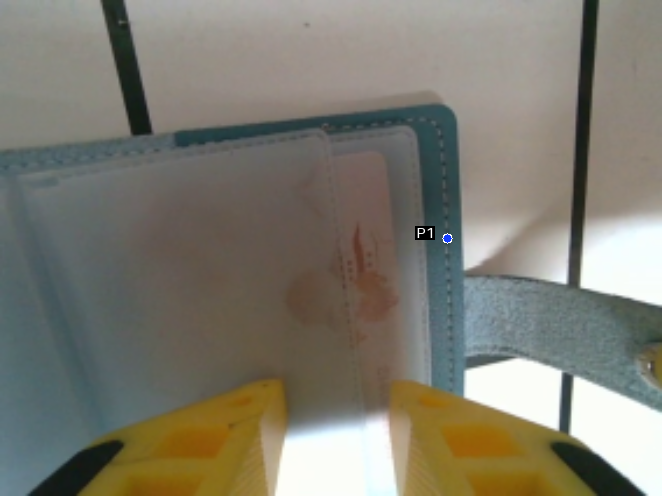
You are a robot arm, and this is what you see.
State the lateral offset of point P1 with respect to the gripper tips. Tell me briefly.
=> About 2.5cm right.
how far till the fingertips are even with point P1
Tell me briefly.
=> Point P1: 1.6cm.
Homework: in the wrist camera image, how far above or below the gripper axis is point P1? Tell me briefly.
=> Should be 3.3cm up.
